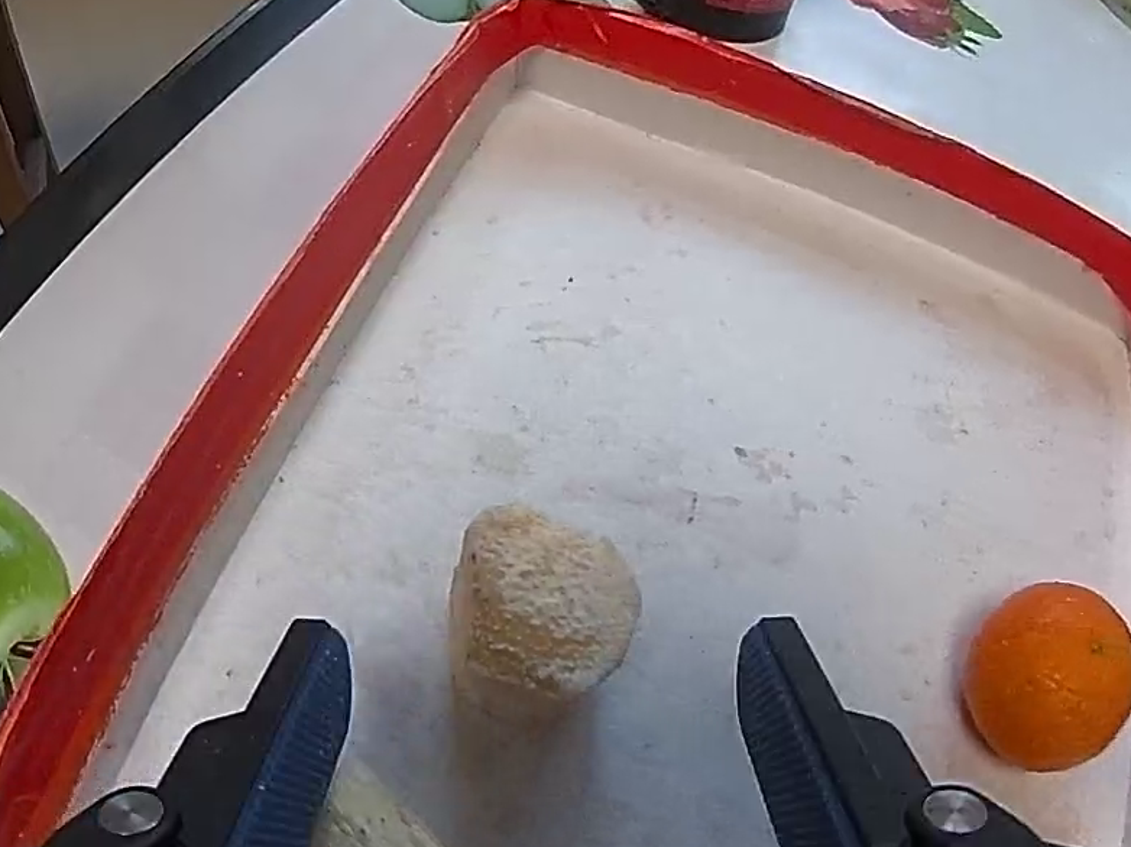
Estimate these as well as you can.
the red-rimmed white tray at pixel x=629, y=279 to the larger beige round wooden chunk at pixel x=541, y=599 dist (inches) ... 4
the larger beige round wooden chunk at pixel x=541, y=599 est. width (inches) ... 1
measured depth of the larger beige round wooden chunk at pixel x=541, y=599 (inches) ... 5
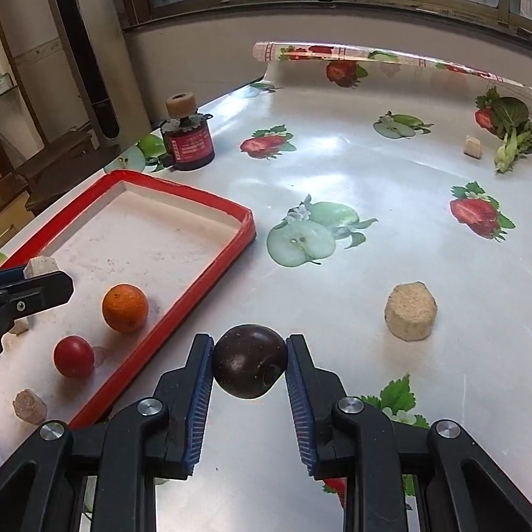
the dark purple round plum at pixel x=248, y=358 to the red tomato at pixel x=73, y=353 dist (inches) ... 6
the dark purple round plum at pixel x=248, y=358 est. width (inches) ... 1
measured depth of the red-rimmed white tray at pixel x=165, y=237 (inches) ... 12
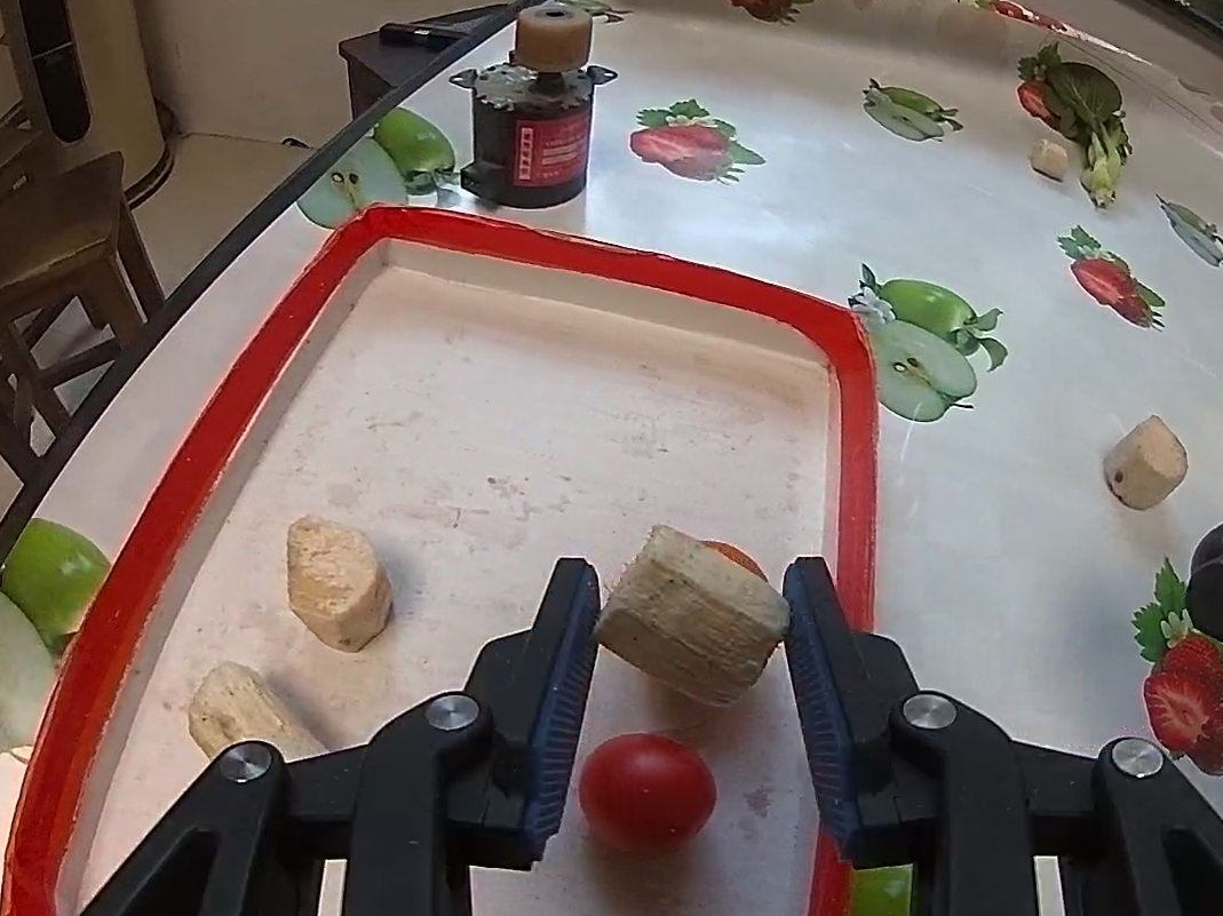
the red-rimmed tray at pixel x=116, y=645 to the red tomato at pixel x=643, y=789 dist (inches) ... 6
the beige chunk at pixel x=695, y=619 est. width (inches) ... 1
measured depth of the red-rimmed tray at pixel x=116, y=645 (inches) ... 6
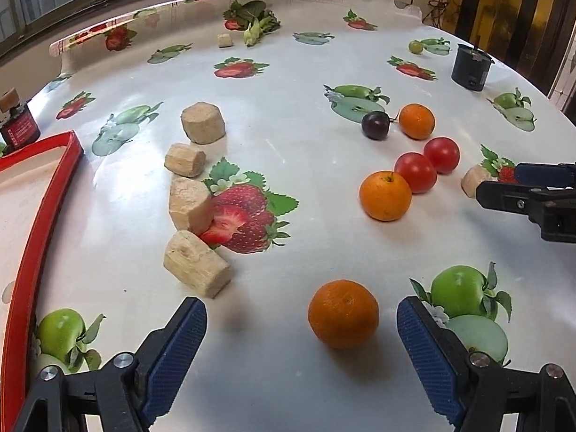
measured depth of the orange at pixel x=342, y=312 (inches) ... 5
